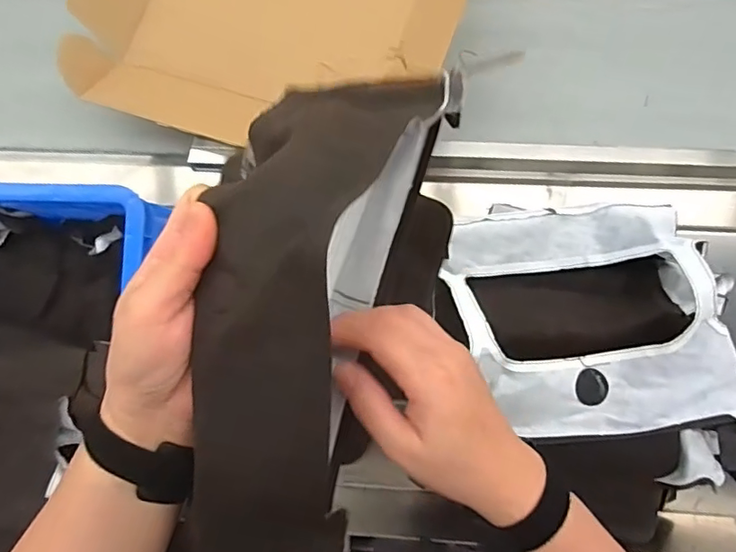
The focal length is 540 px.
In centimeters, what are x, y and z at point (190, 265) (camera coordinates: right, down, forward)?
(-8.8, -0.5, 27.4)

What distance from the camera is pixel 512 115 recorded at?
2.434 feet

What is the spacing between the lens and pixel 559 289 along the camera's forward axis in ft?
1.933

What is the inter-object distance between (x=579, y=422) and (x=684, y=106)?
47.1 centimetres

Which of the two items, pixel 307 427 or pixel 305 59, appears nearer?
pixel 307 427

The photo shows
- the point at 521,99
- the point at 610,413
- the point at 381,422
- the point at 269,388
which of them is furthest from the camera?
the point at 521,99

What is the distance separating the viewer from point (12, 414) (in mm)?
586

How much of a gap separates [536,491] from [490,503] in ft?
0.112

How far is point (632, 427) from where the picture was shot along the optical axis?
1.781ft

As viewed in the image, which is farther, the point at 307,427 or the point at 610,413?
the point at 610,413

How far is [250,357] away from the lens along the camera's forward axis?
0.274 meters

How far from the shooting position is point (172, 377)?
285mm

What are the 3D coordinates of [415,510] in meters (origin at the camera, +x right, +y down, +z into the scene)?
(0.063, 0.311, 0.717)

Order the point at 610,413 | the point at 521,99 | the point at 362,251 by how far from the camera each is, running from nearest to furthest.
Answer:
1. the point at 362,251
2. the point at 610,413
3. the point at 521,99

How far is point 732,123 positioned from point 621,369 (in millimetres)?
385

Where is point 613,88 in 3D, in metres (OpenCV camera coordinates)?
(0.349, -0.266, 0.756)

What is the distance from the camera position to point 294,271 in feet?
0.819

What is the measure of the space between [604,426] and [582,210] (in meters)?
0.231

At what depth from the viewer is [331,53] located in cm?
81.8

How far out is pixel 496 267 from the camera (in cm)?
59.6

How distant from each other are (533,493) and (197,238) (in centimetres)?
24.0

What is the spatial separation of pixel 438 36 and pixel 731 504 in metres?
0.675

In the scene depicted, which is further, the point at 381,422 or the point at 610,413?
the point at 610,413
